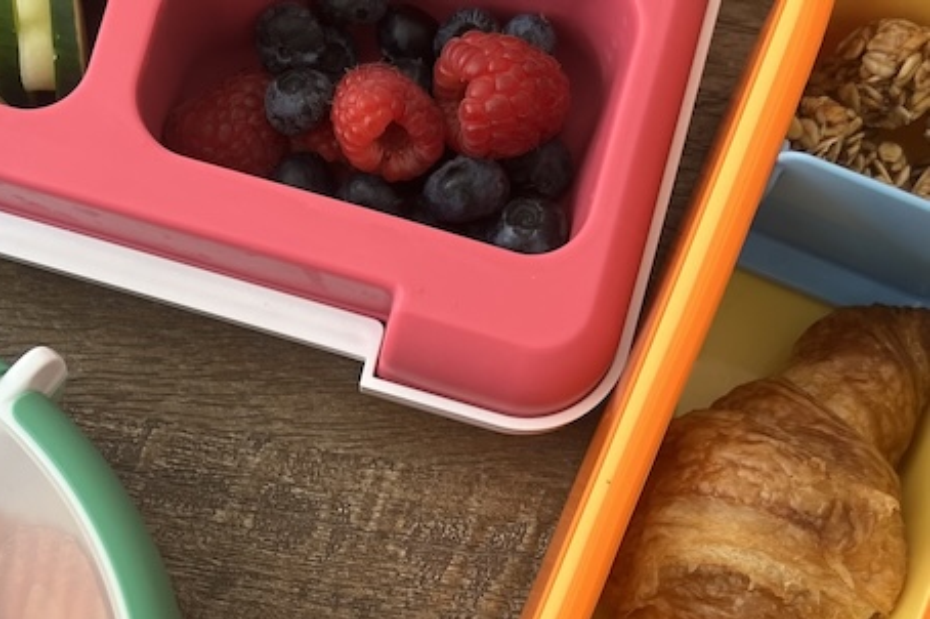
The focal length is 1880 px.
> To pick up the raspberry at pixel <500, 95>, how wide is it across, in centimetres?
2.3
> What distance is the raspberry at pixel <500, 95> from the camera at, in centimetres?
33.9
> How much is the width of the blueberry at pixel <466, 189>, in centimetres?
1.6
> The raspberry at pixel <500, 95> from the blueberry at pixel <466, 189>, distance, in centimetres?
1.8
